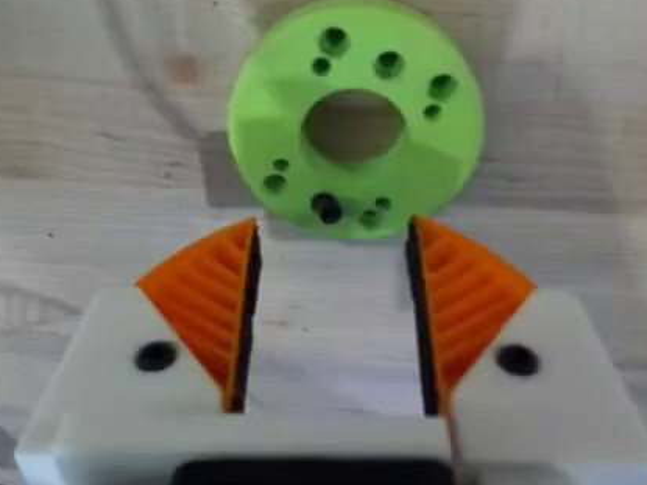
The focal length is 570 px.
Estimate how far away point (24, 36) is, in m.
0.208
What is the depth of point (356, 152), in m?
0.222
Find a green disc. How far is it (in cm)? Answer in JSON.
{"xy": [353, 42], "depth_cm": 18.1}
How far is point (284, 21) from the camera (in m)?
0.188
